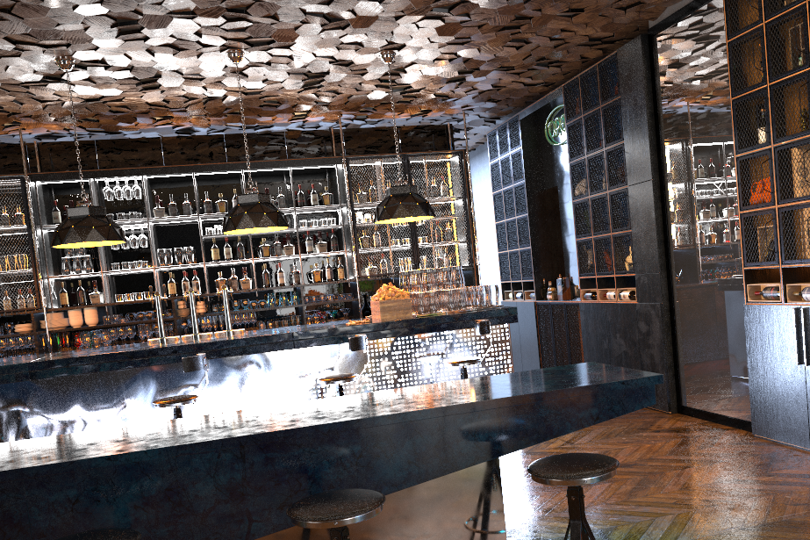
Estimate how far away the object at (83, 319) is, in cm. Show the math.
Edge pixels: (68, 319), (98, 316)
Real size ≈ 34.7 cm
Size in the image = √((98 − 68)² + (319 − 316)²) = 30 px
Focal length ≈ 780 px
Distance = focal length × real size / size in the image = 780 × 34.7 / 30 = 902.2 cm
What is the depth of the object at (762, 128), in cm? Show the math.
Edge pixels: (760, 108), (762, 143)
Real size ≈ 26.9 cm
Size in the image = √((762 − 760)² + (143 − 108)²) = 35 px
Distance = focal length × real size / size in the image = 780 × 26.9 / 35 = 599.5 cm
